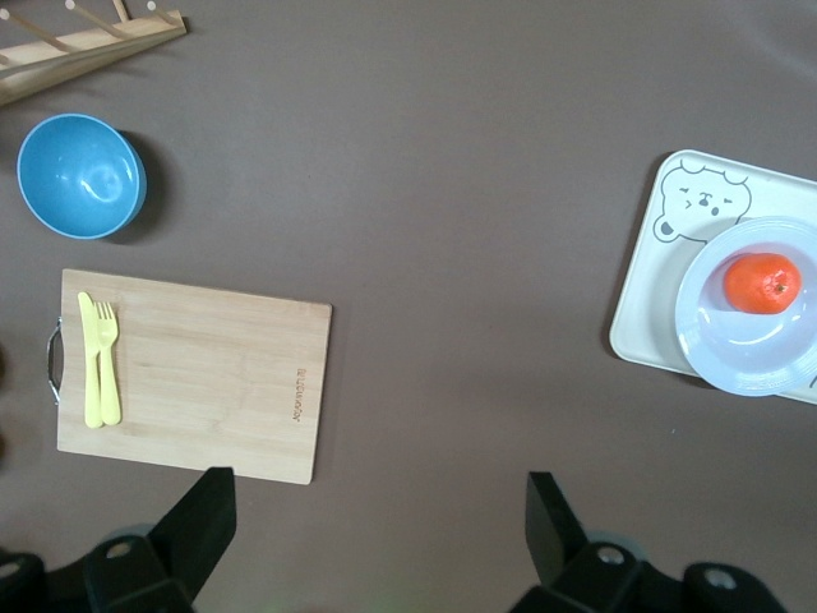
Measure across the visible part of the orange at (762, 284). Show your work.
True size ≈ 7.1 cm
Endpoints: (762, 253), (762, 313)
Size in the image = 313 - 253 = 60 px
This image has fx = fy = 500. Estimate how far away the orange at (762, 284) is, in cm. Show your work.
Depth = focal length · true size / size in the image = 500 · 7.1 / 60 = 59.2 cm
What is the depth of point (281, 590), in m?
0.681
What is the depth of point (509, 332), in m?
0.628
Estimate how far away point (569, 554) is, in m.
0.113
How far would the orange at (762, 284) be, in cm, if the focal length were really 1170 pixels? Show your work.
Depth = focal length · true size / size in the image = 1170 · 7.1 / 60 = 138.4 cm
